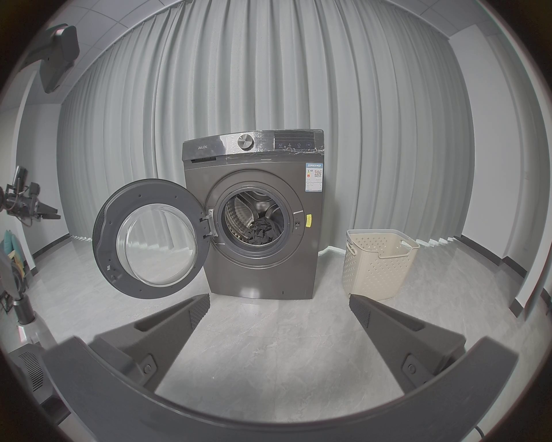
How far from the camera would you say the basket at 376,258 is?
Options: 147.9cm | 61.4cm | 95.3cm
61.4cm
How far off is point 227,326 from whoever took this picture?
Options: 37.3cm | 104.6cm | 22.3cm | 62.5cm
62.5cm
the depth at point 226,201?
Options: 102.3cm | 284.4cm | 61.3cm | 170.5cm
61.3cm
